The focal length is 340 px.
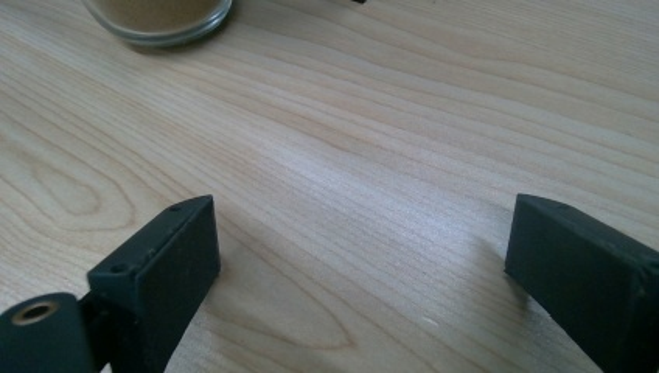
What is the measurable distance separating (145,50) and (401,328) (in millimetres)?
147

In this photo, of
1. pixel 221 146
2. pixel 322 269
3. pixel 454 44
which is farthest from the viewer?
pixel 454 44

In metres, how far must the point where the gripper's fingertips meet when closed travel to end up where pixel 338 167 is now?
0.01

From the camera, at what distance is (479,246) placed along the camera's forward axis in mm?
102

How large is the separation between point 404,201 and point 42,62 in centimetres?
15.8

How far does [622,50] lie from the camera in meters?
0.14

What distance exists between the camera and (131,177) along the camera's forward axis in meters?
0.11

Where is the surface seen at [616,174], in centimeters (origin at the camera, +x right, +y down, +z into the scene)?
(9.7, -0.4, 11.3)

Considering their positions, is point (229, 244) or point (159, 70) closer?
point (229, 244)

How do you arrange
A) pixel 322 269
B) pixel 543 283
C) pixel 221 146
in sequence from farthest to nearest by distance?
pixel 221 146
pixel 322 269
pixel 543 283

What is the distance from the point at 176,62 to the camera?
0.459ft

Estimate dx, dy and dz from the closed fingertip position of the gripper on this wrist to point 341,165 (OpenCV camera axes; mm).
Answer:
(-5, -14, 3)

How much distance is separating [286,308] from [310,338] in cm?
1.0

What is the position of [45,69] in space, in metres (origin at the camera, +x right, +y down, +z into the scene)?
(-0.117, -0.048, 0.139)

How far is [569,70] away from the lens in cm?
13.6

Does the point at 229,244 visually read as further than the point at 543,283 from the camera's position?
Yes

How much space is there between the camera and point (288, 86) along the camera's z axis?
133mm

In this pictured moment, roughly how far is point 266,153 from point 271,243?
0.109 feet

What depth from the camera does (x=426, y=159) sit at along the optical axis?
11.6 centimetres

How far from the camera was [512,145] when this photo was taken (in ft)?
0.39

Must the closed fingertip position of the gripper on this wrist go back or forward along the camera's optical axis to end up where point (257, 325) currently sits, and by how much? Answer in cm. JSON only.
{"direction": "back", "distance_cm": 2.1}

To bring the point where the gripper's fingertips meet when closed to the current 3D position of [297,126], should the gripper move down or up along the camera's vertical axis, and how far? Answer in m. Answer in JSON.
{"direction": "up", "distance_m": 0.028}

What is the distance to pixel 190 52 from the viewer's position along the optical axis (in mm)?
143

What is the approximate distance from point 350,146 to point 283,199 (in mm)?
30

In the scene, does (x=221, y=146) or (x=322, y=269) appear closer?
(x=322, y=269)

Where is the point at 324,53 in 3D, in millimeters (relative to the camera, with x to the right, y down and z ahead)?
(-2, -56, 142)

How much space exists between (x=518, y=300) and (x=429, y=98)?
0.08 metres
